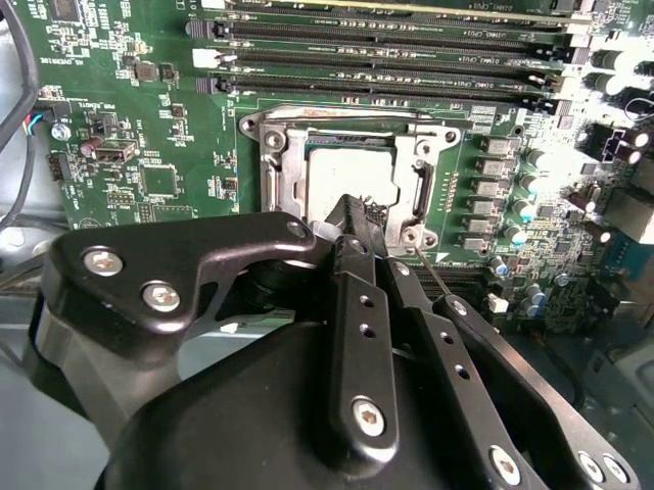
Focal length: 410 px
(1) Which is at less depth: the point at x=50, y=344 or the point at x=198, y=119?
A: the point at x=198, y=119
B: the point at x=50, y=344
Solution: B
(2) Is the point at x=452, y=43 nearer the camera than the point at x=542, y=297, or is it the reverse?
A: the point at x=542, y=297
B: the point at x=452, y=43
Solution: B
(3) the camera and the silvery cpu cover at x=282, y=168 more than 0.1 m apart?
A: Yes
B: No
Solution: A
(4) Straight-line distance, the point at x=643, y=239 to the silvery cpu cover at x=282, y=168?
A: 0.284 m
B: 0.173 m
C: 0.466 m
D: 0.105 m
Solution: B
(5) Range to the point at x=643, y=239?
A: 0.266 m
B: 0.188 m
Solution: B
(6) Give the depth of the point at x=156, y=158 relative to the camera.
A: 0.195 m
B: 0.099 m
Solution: A
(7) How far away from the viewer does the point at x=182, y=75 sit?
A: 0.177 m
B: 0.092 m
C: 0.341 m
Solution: A
